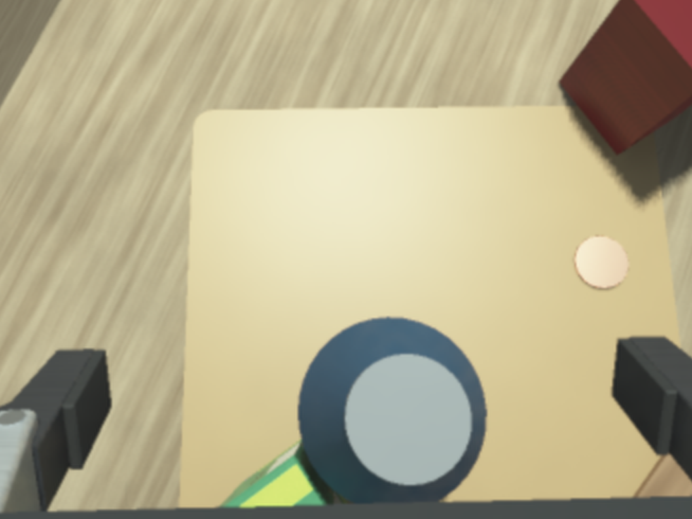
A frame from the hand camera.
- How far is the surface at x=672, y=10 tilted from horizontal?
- about 0 degrees
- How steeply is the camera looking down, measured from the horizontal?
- about 80 degrees
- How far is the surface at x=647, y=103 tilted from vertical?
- about 0 degrees
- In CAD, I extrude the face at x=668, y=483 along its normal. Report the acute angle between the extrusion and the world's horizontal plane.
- about 90 degrees
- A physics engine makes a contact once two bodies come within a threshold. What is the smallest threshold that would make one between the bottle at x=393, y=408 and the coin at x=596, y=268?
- about 3.3 inches
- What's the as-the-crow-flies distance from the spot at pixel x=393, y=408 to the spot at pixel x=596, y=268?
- about 7.7 inches
